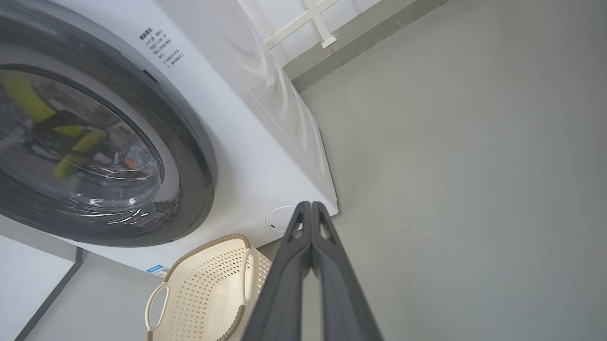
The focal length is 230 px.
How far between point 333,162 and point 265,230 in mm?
260

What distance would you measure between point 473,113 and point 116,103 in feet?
2.068

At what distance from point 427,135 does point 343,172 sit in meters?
0.212

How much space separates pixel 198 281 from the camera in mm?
576

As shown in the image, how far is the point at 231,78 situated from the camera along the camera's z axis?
1.063ft

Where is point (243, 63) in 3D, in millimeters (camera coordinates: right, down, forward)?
(-104, -180, 388)

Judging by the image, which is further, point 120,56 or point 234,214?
point 234,214

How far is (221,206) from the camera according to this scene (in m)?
0.461

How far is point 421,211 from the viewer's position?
0.419 m

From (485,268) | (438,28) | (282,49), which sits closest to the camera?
(485,268)

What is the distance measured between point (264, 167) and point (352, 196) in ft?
0.758

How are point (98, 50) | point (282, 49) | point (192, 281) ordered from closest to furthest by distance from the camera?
point (98, 50) < point (192, 281) < point (282, 49)

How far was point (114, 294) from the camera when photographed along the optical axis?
33.92 inches

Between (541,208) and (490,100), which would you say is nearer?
(541,208)

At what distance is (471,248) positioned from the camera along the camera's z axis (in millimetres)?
340

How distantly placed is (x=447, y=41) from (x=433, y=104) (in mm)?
302

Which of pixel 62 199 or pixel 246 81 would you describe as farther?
pixel 62 199

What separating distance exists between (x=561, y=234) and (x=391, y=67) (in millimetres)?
661

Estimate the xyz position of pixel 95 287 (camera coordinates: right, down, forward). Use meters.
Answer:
(-0.957, 0.534, 0.997)

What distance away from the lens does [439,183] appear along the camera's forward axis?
434 millimetres

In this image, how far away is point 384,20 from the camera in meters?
0.892

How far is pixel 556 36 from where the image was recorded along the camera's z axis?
0.483 metres

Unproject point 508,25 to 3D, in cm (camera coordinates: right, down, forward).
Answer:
(54.7, -39.0, 59.4)
